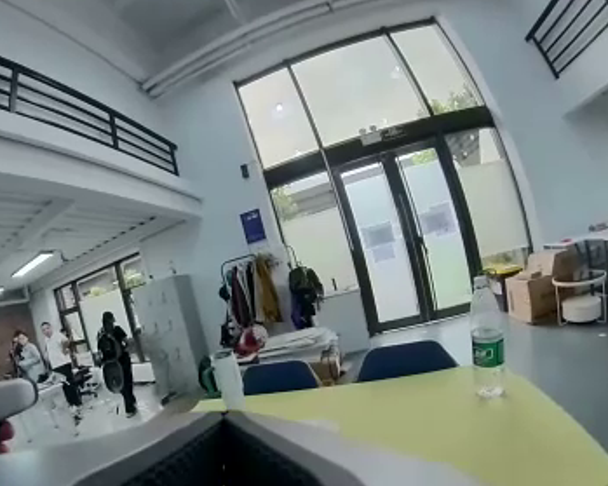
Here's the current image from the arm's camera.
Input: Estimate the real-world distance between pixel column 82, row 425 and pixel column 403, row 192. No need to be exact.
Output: 5.6 m
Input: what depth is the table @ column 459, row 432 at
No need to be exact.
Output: 0.5 m
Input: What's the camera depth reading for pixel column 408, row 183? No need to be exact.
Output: 3.7 m
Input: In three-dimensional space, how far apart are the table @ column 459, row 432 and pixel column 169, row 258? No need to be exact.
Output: 4.2 m
